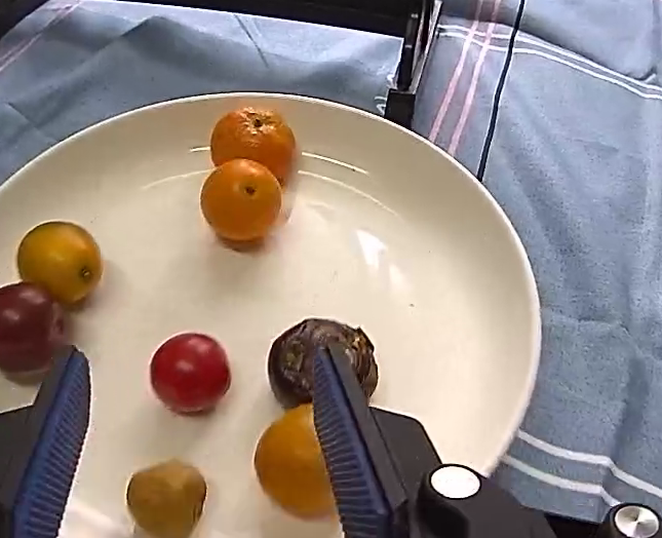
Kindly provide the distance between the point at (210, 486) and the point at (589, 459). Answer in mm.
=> About 151 mm, straight-line.
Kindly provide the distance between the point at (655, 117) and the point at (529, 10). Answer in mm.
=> About 146 mm, straight-line.
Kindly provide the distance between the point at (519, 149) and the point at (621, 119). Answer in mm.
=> About 94 mm, straight-line.
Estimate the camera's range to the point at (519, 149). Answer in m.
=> Somewhere near 0.366 m.
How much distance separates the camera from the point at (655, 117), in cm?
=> Roughly 39.7 cm from the viewpoint.
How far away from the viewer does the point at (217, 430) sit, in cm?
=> Around 23.8 cm.
